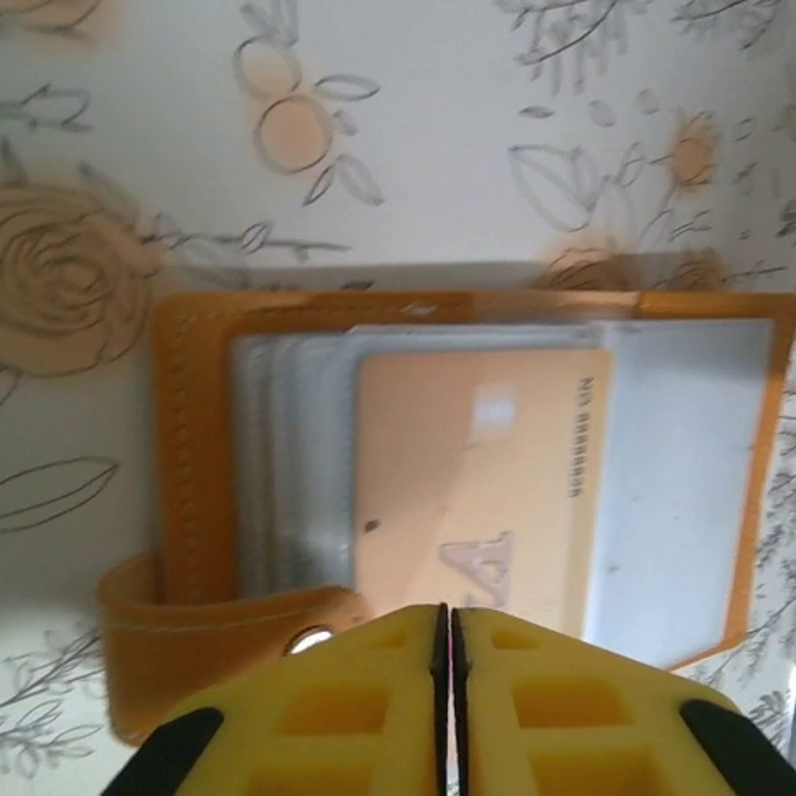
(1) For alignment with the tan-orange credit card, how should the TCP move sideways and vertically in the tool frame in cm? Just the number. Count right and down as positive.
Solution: [0.3, -0.6]
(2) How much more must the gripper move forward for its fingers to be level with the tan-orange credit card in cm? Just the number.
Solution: 3.2
